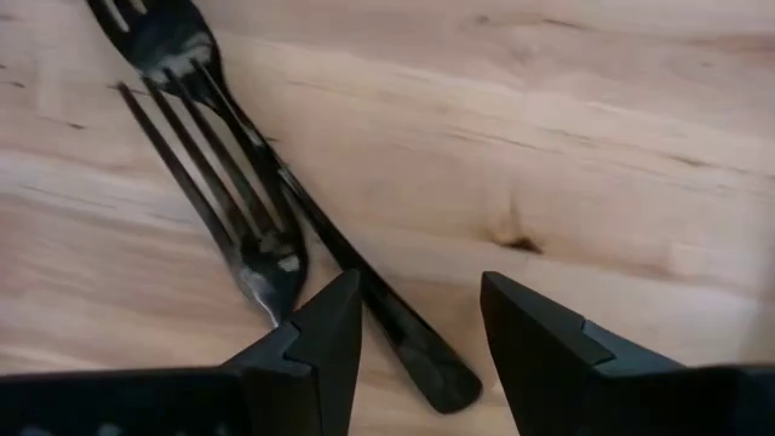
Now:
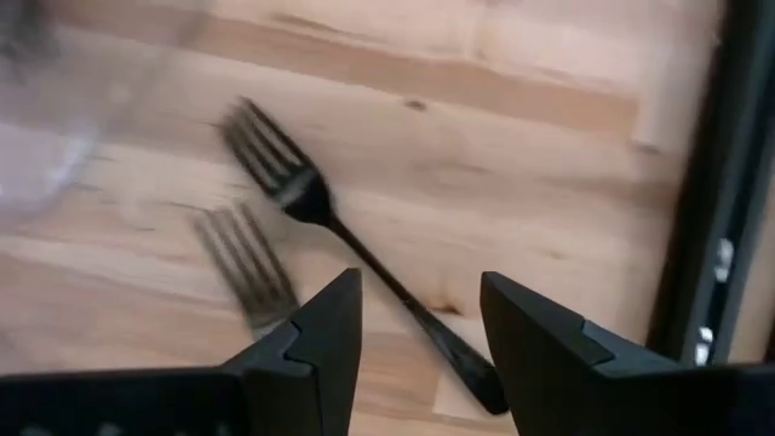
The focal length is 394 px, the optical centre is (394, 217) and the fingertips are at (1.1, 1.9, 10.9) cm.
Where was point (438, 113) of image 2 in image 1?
out of view
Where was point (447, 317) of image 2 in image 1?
[516, 258]
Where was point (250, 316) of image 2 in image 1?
[226, 253]
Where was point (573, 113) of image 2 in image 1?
out of view
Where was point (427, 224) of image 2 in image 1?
[494, 113]
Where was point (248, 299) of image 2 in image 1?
[224, 230]
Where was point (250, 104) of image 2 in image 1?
out of view
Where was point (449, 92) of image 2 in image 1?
out of view
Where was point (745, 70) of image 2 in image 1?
out of view
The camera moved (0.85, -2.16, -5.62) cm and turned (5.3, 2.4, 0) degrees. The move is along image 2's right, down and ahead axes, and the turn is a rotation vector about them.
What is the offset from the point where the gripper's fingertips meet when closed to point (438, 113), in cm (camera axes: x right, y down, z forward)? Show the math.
In image 1: out of view, so can't triangulate
Depth ≈ 16.5 cm
Right of the camera = (x - centre x) × depth / focal length = (438 - 394) × 16.5 / 394 = 1.8 cm
Down from the camera = (y - centre y) × depth / focal length = (113 - 217) × 16.5 / 394 = -4.4 cm
From the fingertips = (right, down, depth) - fingertips = (1.8, -4.4, 16.5) - (1.1, 1.9, 10.9) = (0.7, -6.3, 5.6) cm
Would closing now pinch that exact spot? no
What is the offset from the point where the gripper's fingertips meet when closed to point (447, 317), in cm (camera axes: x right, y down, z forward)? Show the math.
In image 1: (516, 258)
Lens distortion: small
Without the rotation = (516, 258) rotated by (-5.3, -2.4, 0) degrees = (500, 295)
Parallax in x = 500 - 447 = 53 px
Pixels from centre = 500 - 394 = 106 px
Depth = (focal length × move right - pixels from centre × move ahead) / parallax = (394 × 0.85 - 106 × (-5.62)) / 53 = (334.9 - (-595.72)) / 53 = 930.62 / 53 = 17.6 cm
Right of the camera = (x - centre x) × depth / focal length = (447 - 394) × 17.6 / 394 = 2.4 cm
Down from the camera = (y - centre y) × depth / focal length = (317 - 217) × 17.6 / 394 = 4.5 cm
From the fingertips = (right, down, depth) - fingertips = (2.4, 4.5, 17.6) - (1.1, 1.9, 10.9) = (1.3, 2.6, 6.7) cm
Would closing now pinch that exact spot? no
